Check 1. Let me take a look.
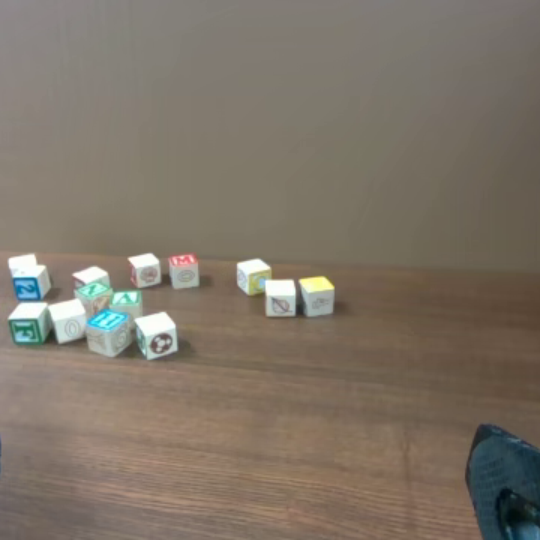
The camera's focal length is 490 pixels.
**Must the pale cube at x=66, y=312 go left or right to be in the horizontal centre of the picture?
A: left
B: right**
B

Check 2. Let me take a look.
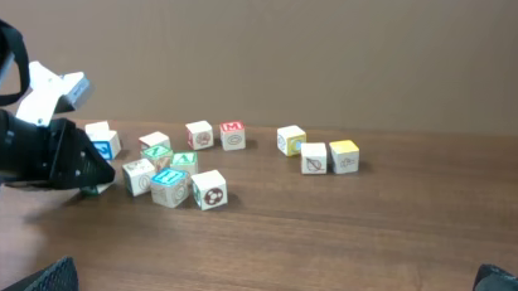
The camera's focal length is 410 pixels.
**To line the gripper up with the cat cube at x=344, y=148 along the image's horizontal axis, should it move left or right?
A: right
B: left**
A

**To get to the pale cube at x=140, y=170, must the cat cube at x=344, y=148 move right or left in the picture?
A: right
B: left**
B

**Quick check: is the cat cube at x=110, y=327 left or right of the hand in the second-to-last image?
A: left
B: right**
A

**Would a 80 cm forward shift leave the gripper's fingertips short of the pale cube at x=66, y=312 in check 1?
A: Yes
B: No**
B

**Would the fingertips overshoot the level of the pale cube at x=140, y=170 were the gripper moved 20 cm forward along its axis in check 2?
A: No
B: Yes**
A

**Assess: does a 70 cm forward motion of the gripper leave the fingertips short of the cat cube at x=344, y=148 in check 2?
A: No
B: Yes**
A

